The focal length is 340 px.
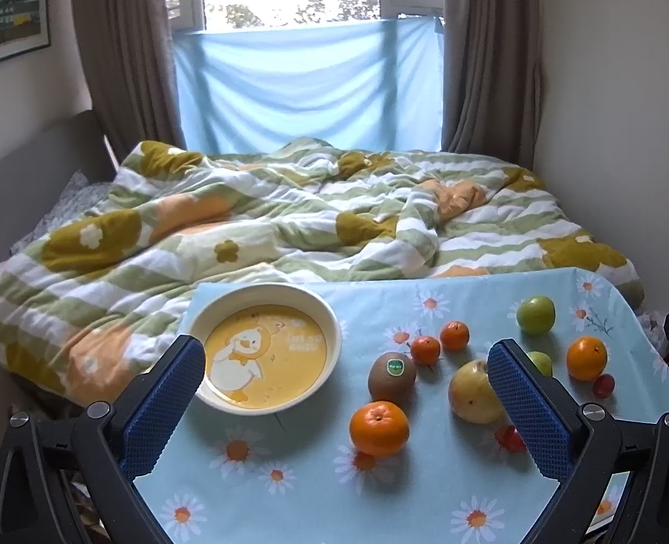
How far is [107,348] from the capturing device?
640mm

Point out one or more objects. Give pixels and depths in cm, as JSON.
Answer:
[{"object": "empty yellow duck bowl", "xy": [263, 350], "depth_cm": 41.2}, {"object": "kiwi", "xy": [392, 376], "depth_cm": 34.1}, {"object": "mandarin", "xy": [379, 427], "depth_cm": 28.5}]

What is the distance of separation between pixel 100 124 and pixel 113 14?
0.56 meters

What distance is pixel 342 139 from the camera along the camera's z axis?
156.7cm

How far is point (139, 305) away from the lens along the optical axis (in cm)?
74.6

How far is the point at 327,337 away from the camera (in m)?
0.41

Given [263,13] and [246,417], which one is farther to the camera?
[263,13]

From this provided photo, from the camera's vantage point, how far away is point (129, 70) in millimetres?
1089

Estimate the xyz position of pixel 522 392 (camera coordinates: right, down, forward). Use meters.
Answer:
(0.055, 0.037, 0.084)

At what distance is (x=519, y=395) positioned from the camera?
8.6 cm

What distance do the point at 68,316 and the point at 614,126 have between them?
1.70 meters

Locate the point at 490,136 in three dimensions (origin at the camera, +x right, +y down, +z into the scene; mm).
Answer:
(743, -636, 1375)

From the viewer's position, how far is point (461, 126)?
1365 mm

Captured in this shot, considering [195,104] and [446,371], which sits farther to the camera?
[195,104]

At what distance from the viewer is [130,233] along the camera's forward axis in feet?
2.75

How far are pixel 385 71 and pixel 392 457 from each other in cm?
155.8

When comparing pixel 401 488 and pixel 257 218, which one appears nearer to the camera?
pixel 401 488

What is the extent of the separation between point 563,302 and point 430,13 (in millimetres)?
1437
